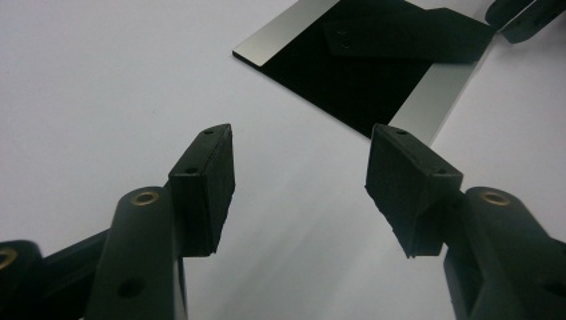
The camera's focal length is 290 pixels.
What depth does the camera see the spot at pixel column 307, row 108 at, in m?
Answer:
0.206m.
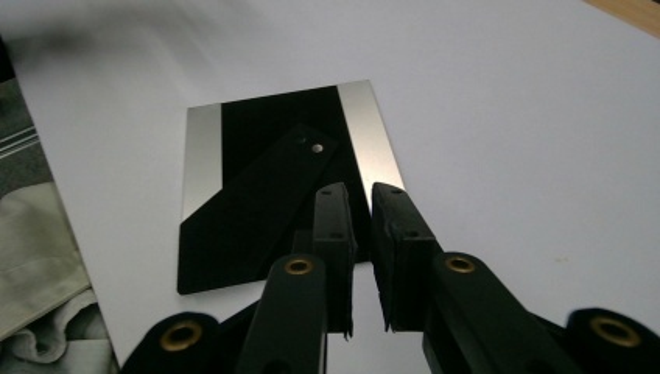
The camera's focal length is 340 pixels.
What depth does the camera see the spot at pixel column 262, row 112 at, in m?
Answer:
0.283m.
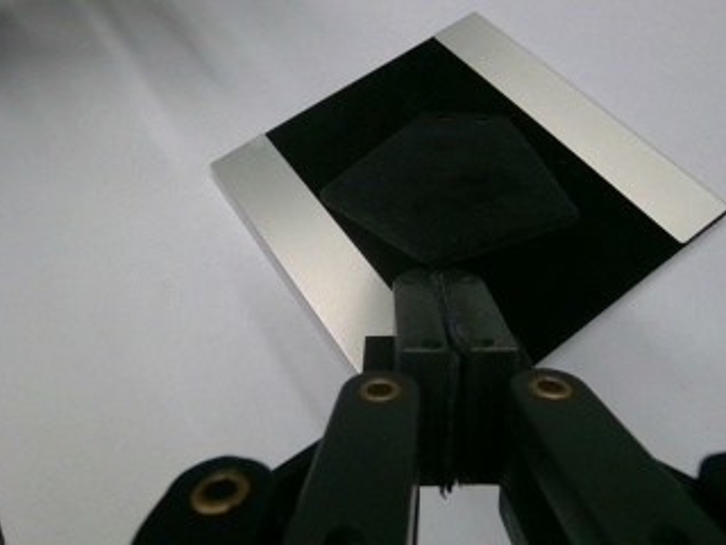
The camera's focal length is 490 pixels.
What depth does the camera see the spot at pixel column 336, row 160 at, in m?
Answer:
0.224m.
